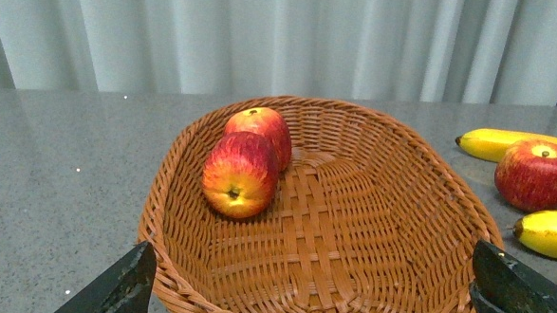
Rotate this picture by 180°. Which side is the banana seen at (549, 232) on relative to the red-yellow streaked apple seen at (265, 121), right or left? -> left
If the photo is cropped starting at the lower edge, would the banana be removed before the red-yellow streaked apple seen at (265, 121)? -> yes
Does hugging the right side of the frame give more or less clearance from the banana than hugging the left side? -> less
Taking image rows numbered from the bottom, is the row of the red-and-yellow apple seen at (241, 164) minus the row of the banana negative or positive? -> positive
